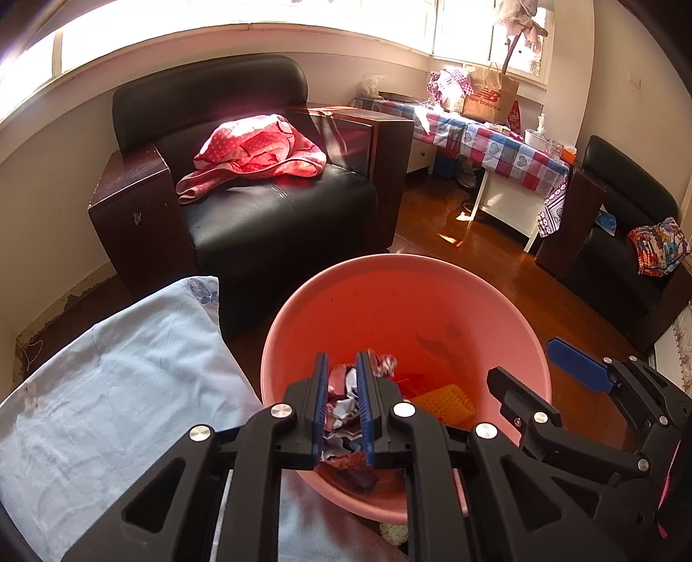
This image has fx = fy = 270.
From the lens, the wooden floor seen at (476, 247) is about 1.15 m away.
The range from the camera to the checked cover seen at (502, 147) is 0.93 m.
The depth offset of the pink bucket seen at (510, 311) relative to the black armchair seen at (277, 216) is -0.40 m.
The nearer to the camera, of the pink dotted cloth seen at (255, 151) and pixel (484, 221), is the pink dotted cloth seen at (255, 151).
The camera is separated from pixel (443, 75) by 1.09 m.
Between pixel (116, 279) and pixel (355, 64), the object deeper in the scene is pixel (355, 64).
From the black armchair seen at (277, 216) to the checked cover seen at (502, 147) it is 1.06 m.
